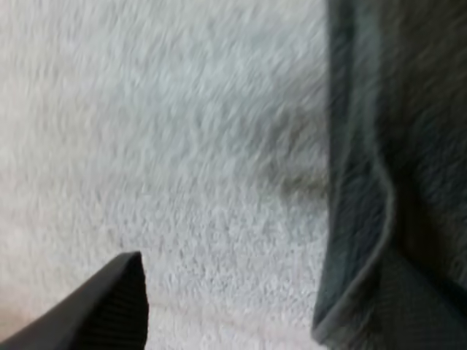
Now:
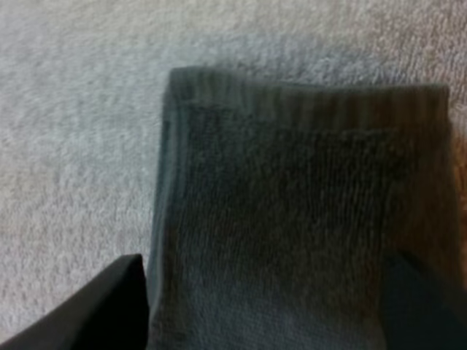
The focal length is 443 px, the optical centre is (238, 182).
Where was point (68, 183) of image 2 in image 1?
[199, 139]
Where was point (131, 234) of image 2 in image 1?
[287, 200]
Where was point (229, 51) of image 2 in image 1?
out of view
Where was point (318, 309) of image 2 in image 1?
out of view
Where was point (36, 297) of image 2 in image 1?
[184, 275]
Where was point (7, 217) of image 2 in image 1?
[139, 185]
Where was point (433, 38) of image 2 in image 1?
out of view
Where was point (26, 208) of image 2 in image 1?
[157, 173]
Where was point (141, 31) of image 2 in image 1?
out of view
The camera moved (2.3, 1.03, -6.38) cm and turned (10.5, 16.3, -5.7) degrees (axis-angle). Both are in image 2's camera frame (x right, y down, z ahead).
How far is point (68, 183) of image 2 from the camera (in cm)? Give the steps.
Same point in image 1: (199, 139)
Lens distortion: small
Corrected for the turn = (199, 139) rotated by (-10.5, -16.3, 5.7) degrees = (66, 210)
Disparity in y = 210 − 183 = 27 px
Pixels from centre = 210 − 182 = 28 px
Depth = (focal length × move down − pixels from centre × move ahead) ÷ disparity = (443 × 1.03 − 28 × (-6.38)) ÷ 27 = (456.29 − (-178.64)) ÷ 27 = 634.93 ÷ 27 = 23.5 cm
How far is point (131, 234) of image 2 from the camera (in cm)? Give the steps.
Same point in image 1: (287, 200)
Lens distortion: small
Corrected for the turn = (287, 200) rotated by (-10.5, -16.3, 5.7) degrees = (153, 282)
Disparity in y = 282 − 234 = 48 px
Pixels from centre = 282 − 182 = 100 px
Depth = (focal length × move down − pixels from centre × move ahead) ÷ disparity = (443 × 1.03 − 100 × (-6.38)) ÷ 48 = (456.29 − (-638)) ÷ 48 = 1094.29 ÷ 48 = 22.8 cm
